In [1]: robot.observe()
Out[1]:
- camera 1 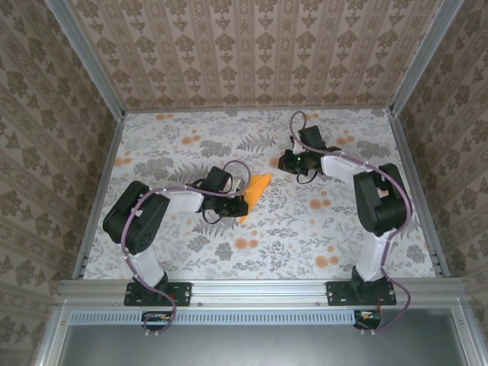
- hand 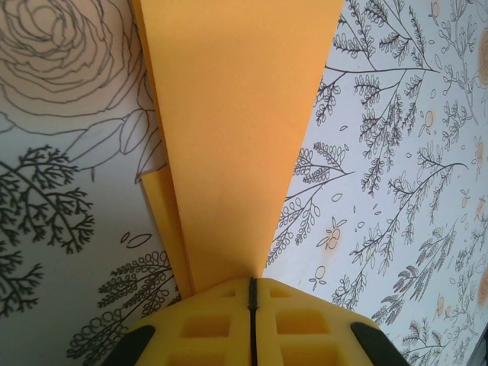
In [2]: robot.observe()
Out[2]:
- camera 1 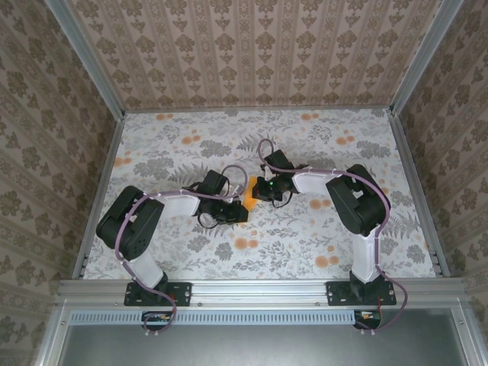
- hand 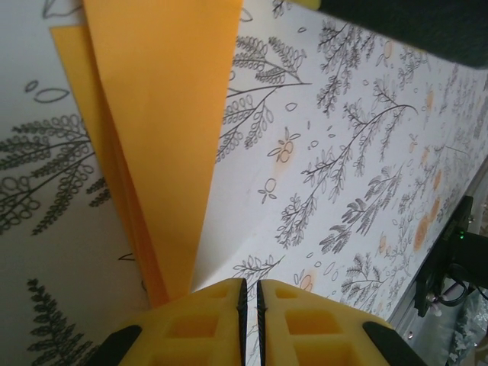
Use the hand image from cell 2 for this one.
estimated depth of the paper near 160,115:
74 millimetres
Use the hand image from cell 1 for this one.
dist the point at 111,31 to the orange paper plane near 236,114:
33 millimetres
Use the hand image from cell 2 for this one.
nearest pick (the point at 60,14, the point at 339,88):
the point at 60,14
